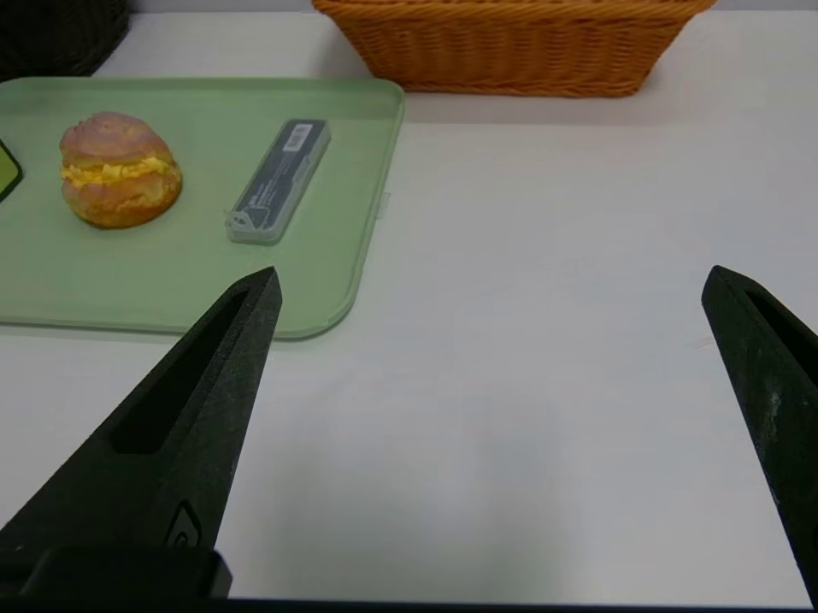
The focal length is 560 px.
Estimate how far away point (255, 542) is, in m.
0.248
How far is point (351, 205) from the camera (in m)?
0.386
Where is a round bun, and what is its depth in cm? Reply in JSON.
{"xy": [120, 169], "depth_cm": 35.6}
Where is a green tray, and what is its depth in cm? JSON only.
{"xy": [32, 269], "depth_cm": 36.0}
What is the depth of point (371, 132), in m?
0.438
